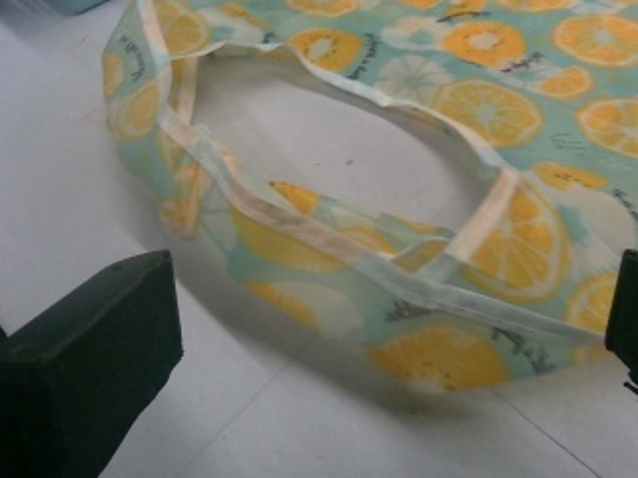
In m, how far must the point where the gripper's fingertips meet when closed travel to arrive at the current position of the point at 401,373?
0.03

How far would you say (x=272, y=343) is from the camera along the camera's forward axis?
0.545 feet

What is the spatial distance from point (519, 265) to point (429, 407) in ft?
0.19

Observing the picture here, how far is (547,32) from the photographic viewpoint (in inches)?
9.66

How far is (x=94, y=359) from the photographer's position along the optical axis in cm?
6.7

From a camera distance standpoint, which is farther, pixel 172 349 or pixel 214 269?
pixel 214 269

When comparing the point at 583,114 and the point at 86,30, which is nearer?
the point at 583,114

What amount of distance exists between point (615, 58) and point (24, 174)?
321 mm

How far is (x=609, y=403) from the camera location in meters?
0.14

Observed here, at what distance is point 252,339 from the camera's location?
168 mm

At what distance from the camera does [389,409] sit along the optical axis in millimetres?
147

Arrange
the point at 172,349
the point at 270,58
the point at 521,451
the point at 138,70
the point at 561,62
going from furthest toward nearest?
the point at 270,58 → the point at 561,62 → the point at 138,70 → the point at 521,451 → the point at 172,349

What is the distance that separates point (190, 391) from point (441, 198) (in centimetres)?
12.8

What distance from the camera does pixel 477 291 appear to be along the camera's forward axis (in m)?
0.12

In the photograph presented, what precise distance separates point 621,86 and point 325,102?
154 mm

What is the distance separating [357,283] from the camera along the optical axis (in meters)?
0.12

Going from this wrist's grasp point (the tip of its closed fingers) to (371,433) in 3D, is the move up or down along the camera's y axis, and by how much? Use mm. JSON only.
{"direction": "down", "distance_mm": 57}

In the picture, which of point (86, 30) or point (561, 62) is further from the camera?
point (86, 30)

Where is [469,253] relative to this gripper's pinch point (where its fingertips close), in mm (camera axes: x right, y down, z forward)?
(27, -4, 15)

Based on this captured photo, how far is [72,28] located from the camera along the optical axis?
30.8cm

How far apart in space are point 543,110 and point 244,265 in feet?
0.52

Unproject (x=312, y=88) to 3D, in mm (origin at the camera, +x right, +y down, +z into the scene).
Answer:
(-3, -85, 245)

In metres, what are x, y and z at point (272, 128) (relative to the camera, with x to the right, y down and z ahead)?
(-0.024, -0.058, 0.230)

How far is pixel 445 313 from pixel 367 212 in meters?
0.06

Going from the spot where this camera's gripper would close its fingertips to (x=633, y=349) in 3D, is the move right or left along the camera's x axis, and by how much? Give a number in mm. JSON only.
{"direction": "right", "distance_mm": 44}

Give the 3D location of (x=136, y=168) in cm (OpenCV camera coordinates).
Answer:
(-6.6, -2.6, 16.2)

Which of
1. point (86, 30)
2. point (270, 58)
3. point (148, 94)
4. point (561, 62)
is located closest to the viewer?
point (148, 94)
